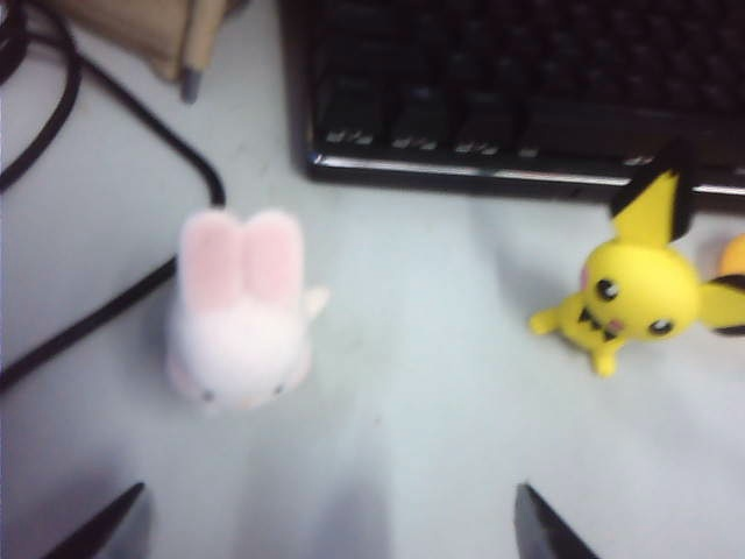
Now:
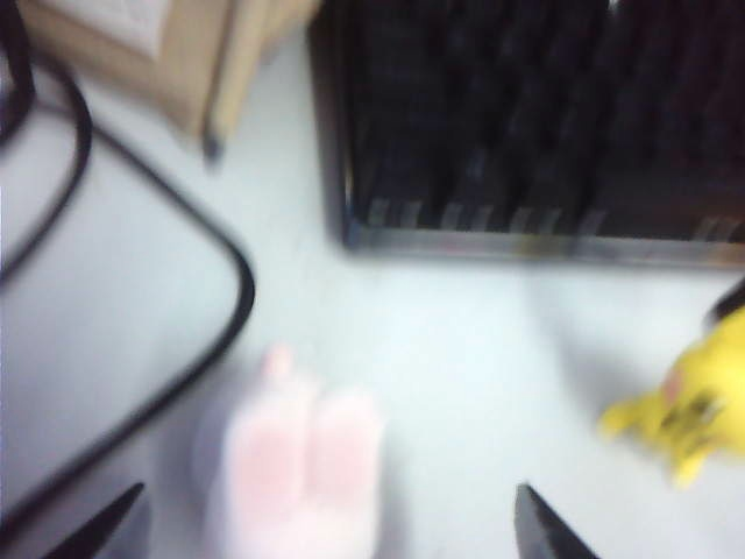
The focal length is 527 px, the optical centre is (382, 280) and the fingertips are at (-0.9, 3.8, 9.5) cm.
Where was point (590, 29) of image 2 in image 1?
out of view
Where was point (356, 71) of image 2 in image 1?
[317, 13]
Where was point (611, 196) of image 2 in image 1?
[543, 121]
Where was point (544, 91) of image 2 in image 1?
[487, 31]
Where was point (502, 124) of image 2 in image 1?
[446, 61]
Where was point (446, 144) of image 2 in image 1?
[395, 74]
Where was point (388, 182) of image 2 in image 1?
[342, 104]
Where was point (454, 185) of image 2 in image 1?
[402, 110]
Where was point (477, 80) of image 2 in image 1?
[428, 16]
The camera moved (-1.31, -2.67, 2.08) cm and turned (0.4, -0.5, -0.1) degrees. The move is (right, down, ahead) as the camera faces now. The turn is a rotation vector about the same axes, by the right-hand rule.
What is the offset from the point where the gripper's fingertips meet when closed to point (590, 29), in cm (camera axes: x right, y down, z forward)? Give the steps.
In image 1: out of view, so can't triangulate
Estimated depth ≈ 19.4 cm
Right of the camera = (x - centre x) · depth / focal length = (590 - 382) · 19.4 / 527 = 7.7 cm
Down from the camera = (y - centre y) · depth / focal length = (29 - 280) · 19.4 / 527 = -9.2 cm
From the fingertips = (right, down, depth) - fingertips = (7.7, -9.2, 19.4) - (-0.9, 3.8, 9.5) = (8.6, -13.0, 9.9) cm
Would closing now pinch that exact spot? no
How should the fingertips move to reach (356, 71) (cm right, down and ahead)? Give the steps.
In image 1: (317, 13)
Lens distortion: small
Corrected for the turn = (317, 13) rotated by (-0.4, 0.5, 0.1) degrees = (322, 18)
Shift in y = 18 - 71 = -53 px
Pixels from centre = 18 - 280 = -262 px
Depth = (focal length · move down - pixels from centre · move ahead) / shift = (527 · (-2.67) - (-262) · 2.08) / (-53) = (-1407.09 - (-544.96)) / (-53) = -862.13 / (-53) = 16.3 cm
Right of the camera = (x - centre x) · depth / focal length = (356 - 382) · 16.3 / 527 = -0.8 cm
Down from the camera = (y - centre y) · depth / focal length = (71 - 280) · 16.3 / 527 = -6.5 cm
From the fingertips = (right, down, depth) - fingertips = (-0.8, -6.5, 16.3) - (-0.9, 3.8, 9.5) = (0.1, -10.3, 6.8) cm
Would closing now pinch that exact spot? no
